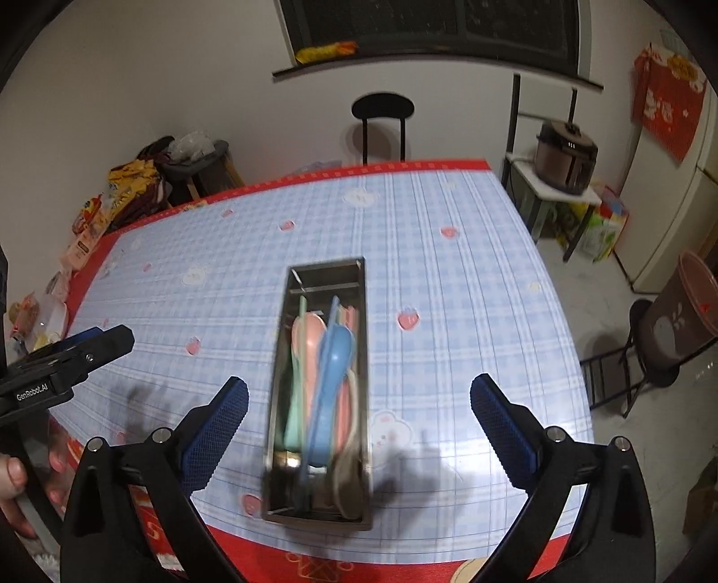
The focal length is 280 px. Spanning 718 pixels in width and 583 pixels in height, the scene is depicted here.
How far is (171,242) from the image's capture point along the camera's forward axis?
0.51 m

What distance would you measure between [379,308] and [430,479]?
7.88 inches

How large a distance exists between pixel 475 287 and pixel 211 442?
32.1 centimetres

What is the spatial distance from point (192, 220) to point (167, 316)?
27.8 cm

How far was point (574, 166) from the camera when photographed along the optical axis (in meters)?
0.72

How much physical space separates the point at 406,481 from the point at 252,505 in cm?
16.0

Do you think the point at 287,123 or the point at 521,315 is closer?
the point at 521,315

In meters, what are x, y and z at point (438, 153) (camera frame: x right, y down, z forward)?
(0.394, -0.701, 1.166)

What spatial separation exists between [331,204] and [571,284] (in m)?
1.31

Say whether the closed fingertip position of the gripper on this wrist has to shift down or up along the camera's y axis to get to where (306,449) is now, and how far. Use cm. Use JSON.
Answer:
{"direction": "down", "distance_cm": 10.3}

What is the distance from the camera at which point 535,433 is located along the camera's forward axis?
65mm

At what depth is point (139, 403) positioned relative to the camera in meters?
0.29

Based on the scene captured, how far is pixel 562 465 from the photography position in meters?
0.05

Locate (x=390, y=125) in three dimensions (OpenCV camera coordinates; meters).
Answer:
(0.146, -0.767, 1.051)

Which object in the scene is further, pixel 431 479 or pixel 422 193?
pixel 422 193

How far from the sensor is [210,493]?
219 millimetres

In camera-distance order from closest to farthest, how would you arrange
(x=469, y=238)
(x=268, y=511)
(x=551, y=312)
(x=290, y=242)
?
(x=268, y=511), (x=551, y=312), (x=469, y=238), (x=290, y=242)

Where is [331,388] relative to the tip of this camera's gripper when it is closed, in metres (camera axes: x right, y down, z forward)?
(-0.026, 0.051, 0.129)

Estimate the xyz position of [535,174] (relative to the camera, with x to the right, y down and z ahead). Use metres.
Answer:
(0.787, -0.549, 0.946)

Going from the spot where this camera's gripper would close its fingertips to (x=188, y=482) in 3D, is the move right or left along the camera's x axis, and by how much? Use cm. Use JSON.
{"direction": "left", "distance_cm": 5.1}

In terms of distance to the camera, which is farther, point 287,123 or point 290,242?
point 287,123

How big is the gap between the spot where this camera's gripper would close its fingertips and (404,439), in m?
0.15

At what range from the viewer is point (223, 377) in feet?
1.00

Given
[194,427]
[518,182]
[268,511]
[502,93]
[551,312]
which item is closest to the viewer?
[194,427]

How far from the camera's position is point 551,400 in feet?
0.73

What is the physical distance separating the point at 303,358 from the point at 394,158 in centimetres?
118.0

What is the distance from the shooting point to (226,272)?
41.3cm
